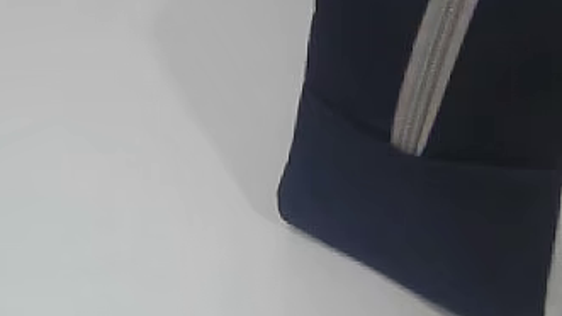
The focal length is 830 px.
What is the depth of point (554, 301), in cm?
29.2
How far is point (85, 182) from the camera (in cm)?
40.1
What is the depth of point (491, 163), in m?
0.27
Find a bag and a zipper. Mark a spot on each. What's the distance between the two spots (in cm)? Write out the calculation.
Bag: at (503, 135), depth ≈ 25.8 cm
Zipper: at (428, 63), depth ≈ 24.6 cm
Gap across the image ≈ 3.2 cm
Depth gap = 25.8 - 24.6 = 1.2 cm
Distance = √(gap across the image² + depth gap²) = √(3.2² + 1.2²) = 3.4 cm
